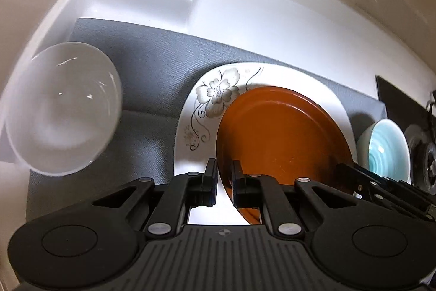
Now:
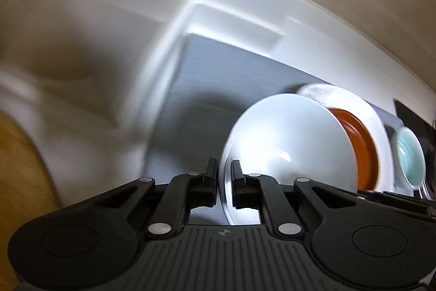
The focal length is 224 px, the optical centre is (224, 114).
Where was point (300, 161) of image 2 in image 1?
hidden
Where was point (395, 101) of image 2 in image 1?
[378, 79]
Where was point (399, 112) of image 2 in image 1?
[381, 93]
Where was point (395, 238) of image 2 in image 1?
on the gripper
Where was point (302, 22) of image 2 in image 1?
out of view
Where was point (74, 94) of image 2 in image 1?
out of view
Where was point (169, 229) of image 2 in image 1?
on the gripper
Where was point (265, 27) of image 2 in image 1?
out of view
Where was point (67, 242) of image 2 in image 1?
on the gripper
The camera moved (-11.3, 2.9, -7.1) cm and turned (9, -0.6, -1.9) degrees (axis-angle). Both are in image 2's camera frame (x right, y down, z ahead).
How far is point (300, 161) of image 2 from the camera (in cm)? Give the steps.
Same point in image 1: hidden, so can't triangulate
Depth by eye ≈ 18.6 cm
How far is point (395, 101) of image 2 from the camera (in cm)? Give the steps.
Same point in image 1: (378, 79)
Lens distortion: too large to triangulate
Depth by eye ≈ 42.2 cm
